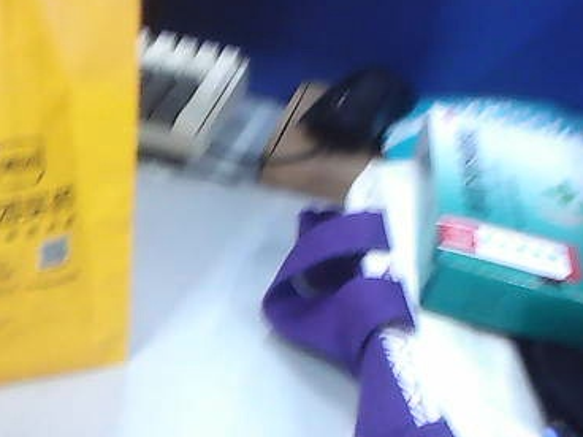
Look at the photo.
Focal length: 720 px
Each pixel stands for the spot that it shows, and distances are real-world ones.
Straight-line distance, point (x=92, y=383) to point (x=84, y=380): 4 mm.
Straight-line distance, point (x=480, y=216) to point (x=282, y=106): 368 mm.
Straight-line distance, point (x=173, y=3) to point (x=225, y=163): 189 mm.
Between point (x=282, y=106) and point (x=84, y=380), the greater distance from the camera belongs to point (x=282, y=106).
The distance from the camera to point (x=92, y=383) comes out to 363 mm.
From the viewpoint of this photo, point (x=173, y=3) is 666 mm away.
